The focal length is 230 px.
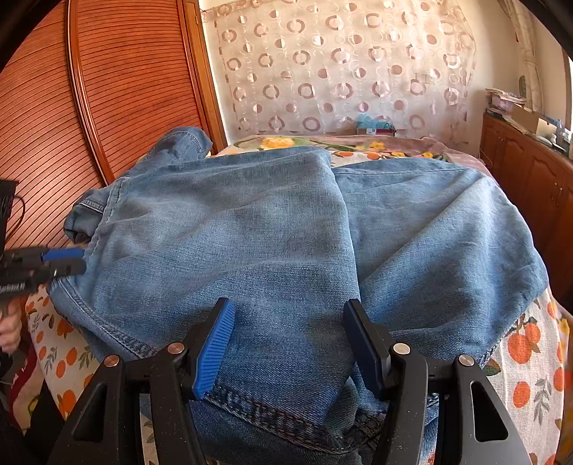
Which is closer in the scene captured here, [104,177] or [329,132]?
[104,177]

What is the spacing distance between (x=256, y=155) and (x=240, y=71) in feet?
6.701

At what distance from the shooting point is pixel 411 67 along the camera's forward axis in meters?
1.278

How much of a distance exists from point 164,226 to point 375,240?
0.188m

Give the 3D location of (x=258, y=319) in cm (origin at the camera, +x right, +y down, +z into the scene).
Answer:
(-1.6, 4.8, 12.2)

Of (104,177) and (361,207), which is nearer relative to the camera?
(361,207)

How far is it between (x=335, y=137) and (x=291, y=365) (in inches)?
52.48

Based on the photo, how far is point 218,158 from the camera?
0.266 meters

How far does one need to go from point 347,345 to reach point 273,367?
3.9 centimetres

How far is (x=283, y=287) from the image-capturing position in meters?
0.138

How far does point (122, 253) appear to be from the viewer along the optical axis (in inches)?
6.90

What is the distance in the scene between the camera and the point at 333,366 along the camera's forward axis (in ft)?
0.324

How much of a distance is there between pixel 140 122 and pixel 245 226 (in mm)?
980

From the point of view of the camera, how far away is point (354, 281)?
0.140 metres

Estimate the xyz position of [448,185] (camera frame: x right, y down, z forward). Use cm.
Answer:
(20.3, -6.2, 24.1)

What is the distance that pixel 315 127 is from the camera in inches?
74.23

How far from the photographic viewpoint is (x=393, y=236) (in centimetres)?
18.0

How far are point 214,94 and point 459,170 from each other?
224.1 cm

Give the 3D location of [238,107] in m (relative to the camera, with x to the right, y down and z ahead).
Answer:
(-0.449, -1.186, 1.966)

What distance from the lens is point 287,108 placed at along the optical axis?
185.1cm

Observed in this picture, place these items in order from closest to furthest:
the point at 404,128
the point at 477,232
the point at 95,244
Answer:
the point at 477,232
the point at 95,244
the point at 404,128

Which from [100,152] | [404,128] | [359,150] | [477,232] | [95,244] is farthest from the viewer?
[404,128]

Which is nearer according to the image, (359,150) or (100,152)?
(100,152)
